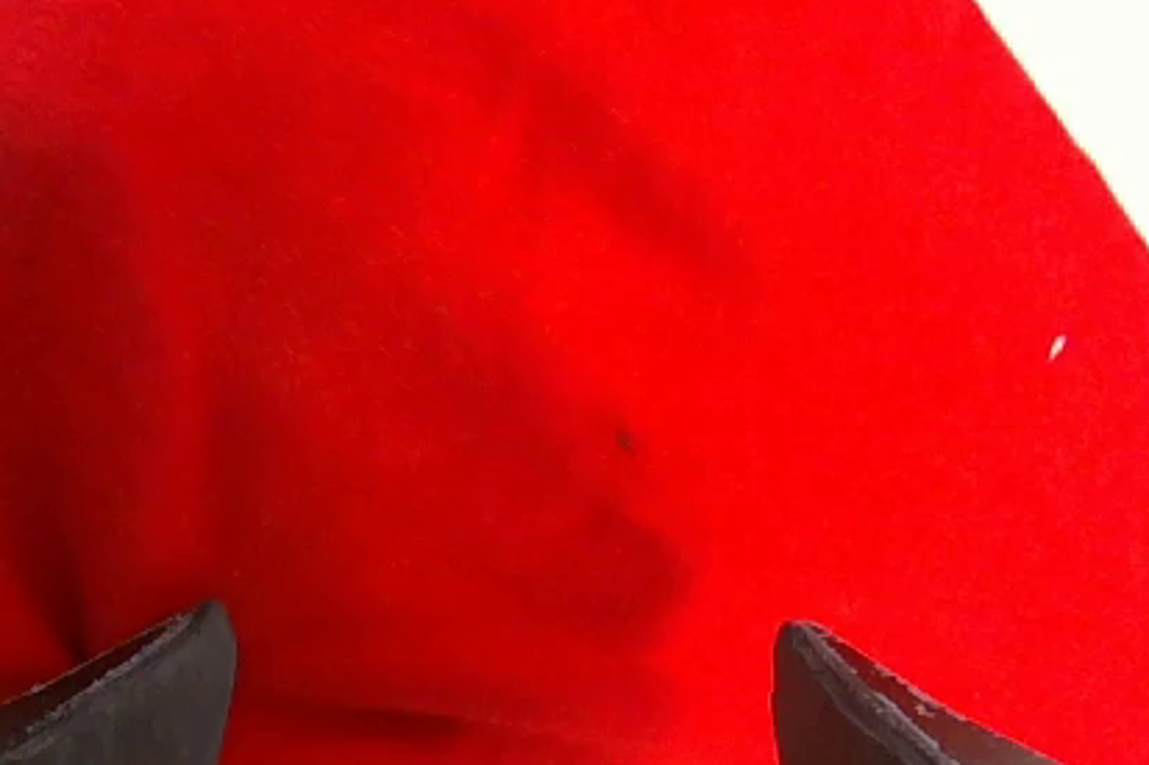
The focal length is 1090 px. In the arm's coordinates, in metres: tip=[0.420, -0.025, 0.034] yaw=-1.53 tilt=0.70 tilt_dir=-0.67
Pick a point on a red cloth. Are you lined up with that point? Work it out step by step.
Red cloth: pixel (524, 265)
Going straight down, the gripper lands at: (429, 575)
Offset right in the picture: about 0.015 m
Offset up in the picture: about 0.046 m
Picture right, in the arm's axes = (cos(yaw), sin(yaw)) = (cos(-1.53), sin(-1.53)) = (0.041, -0.999)
Picture up, in the arm's axes = (-sin(yaw), cos(yaw)) = (0.999, 0.041)
Move = offset right * picture right + offset up * picture up = 0.015 * (0.041, -0.999) + 0.046 * (0.999, 0.041) = (0.047, -0.013) m
Target = tip + move = (0.420, -0.025) + (0.047, -0.013) = (0.467, -0.038) m
Distance to move = sqrt(0.047^2 + (-0.013)^2) = 0.049 m
Lined up (within 0.02 m)? 0.049 >= 0.02, so no
